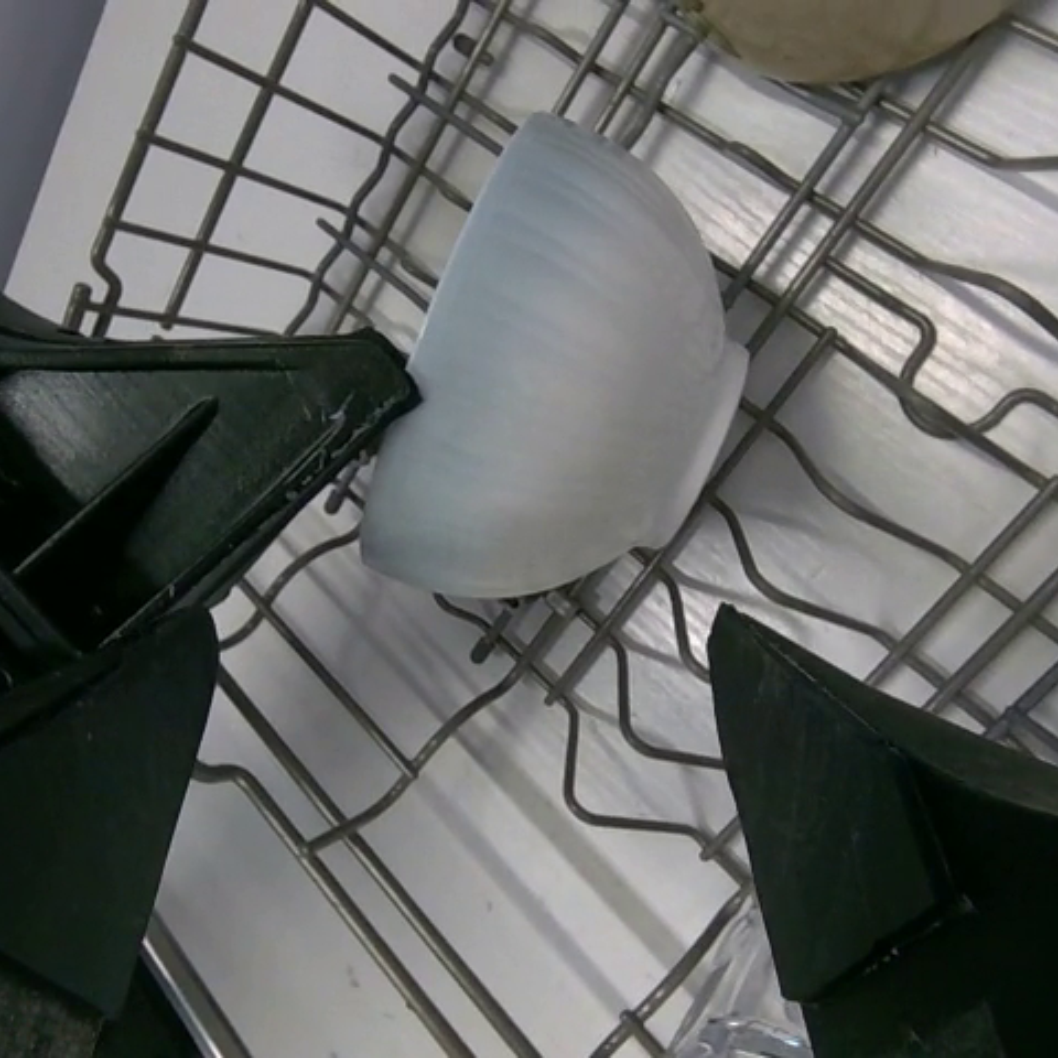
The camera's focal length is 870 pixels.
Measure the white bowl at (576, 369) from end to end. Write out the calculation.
True size ~ 9.4 cm
Edges: (485, 596), (656, 177)
Apparent size = sqrt((656 - 485)**2 + (596 - 177)**2) = 453 px
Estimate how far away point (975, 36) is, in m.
0.223
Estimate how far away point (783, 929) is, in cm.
11.2
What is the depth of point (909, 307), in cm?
23.7
